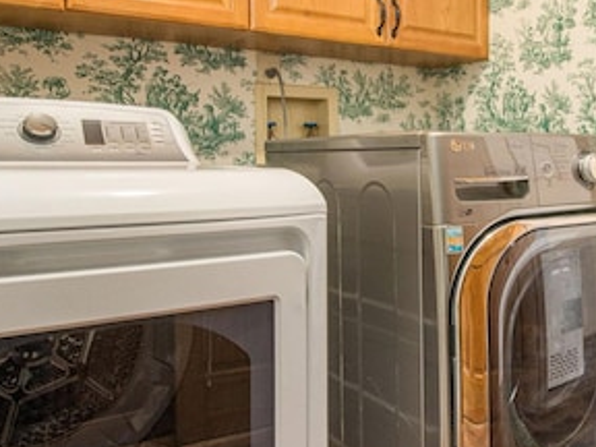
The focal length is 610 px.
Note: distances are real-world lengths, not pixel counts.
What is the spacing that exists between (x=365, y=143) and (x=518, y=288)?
41cm

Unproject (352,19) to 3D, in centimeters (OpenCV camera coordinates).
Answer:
(16, -58, 172)

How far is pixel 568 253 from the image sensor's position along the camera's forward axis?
1.14 metres

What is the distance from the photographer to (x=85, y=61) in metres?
1.74

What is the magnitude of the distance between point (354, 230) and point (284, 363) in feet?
1.28

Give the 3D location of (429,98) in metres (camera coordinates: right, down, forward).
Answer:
(0.50, -0.47, 2.23)

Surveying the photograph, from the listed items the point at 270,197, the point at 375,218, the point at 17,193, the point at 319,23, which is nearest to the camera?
the point at 17,193

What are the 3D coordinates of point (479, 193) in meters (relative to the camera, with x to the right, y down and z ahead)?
(0.33, -0.05, 1.07)

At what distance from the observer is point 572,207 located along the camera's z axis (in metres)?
1.16

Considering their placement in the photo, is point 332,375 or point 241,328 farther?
point 332,375

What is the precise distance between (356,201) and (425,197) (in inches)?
9.4

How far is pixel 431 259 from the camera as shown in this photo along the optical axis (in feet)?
3.45

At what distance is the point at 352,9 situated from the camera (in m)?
1.71

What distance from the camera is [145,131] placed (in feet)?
3.76

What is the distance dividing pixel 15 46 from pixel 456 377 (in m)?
1.35

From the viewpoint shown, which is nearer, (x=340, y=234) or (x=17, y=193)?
(x=17, y=193)

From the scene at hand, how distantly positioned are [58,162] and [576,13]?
1.42 metres

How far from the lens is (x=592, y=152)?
47.1 inches

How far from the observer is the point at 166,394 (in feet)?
3.14

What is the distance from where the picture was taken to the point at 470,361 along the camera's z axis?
3.40ft

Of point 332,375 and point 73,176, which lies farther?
point 332,375

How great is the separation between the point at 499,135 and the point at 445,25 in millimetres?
918

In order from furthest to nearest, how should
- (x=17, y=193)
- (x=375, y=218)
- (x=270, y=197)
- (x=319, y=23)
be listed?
1. (x=319, y=23)
2. (x=375, y=218)
3. (x=270, y=197)
4. (x=17, y=193)
